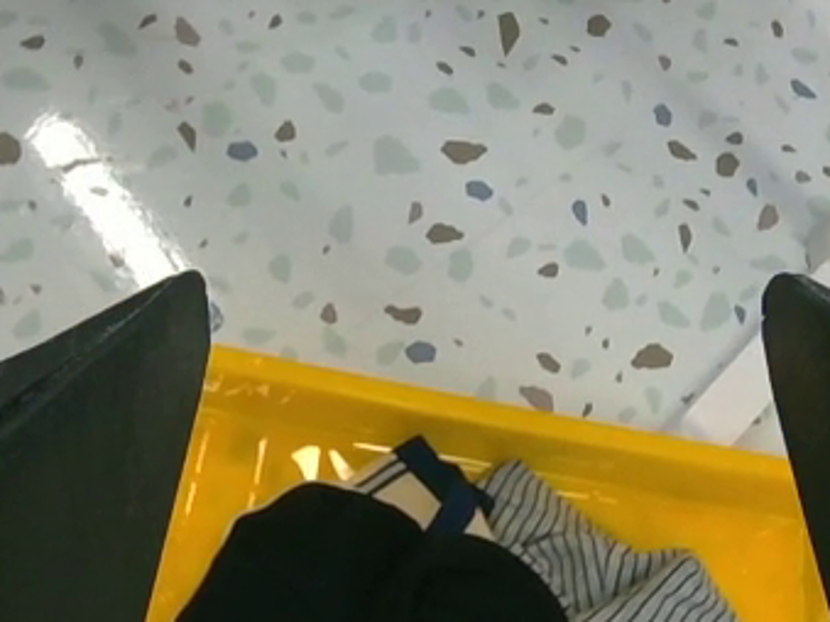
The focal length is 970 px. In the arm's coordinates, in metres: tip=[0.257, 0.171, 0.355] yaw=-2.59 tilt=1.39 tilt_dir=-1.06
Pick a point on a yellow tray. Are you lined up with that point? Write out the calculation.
Yellow tray: at (282, 424)
Where the gripper would land if lowered straight down: (327, 546)
Offset right in the image: about -0.020 m
Offset up in the image: about 0.063 m
Image right, in the arm's axes = (cos(yaw), sin(yaw)) = (cos(-2.59), sin(-2.59)) = (-0.852, -0.524)
Image up, in the arm's axes = (-sin(yaw), cos(yaw)) = (0.524, -0.852)
Move = offset right * image right + offset up * image up = -0.020 * (-0.852, -0.524) + 0.063 * (0.524, -0.852) = (0.050, -0.043) m
New position = tip + move = (0.257, 0.171) + (0.050, -0.043) = (0.307, 0.128) m
Distance to move = sqrt(0.050^2 + (-0.043)^2) = 0.066 m
Lined up (within 0.02 m)? 0.066 >= 0.02, so no
